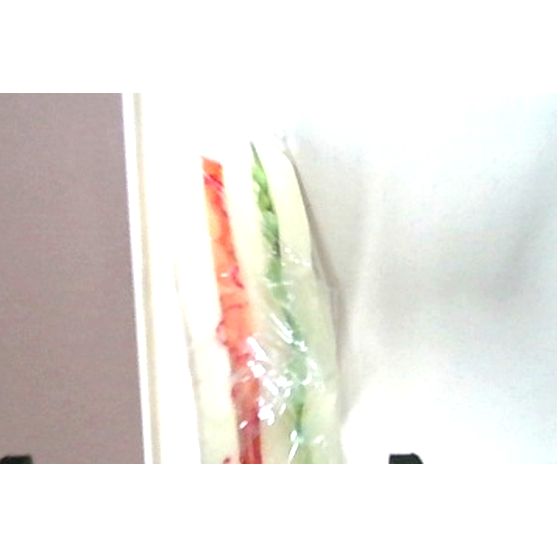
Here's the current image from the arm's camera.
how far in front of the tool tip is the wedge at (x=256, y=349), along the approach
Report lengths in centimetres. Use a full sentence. Depth-wise, along the approach, the wedge at (x=256, y=349) lies in front of the fingers by 8.8 cm.
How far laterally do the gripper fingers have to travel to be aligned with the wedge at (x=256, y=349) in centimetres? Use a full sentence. The lateral offset of the wedge at (x=256, y=349) from the gripper fingertips is 1.0 cm right.
